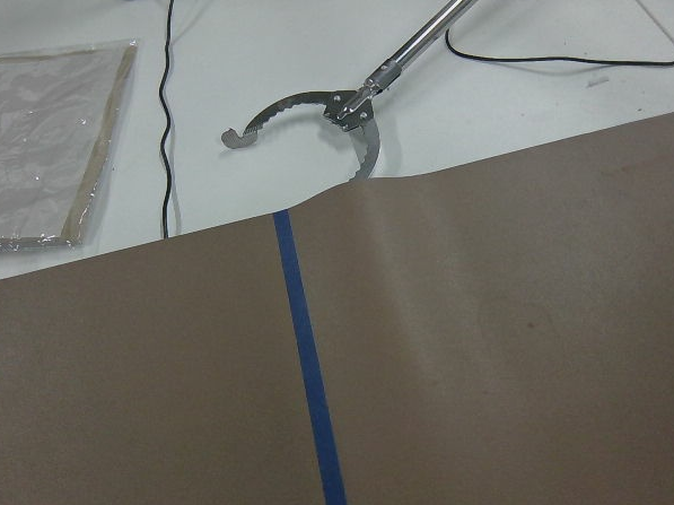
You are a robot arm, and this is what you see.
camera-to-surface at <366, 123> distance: 19.4 in.
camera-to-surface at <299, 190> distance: 19.1 in.
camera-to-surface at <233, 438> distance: 10.8 in.
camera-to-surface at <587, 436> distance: 9.9 in.
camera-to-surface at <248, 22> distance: 24.7 in.
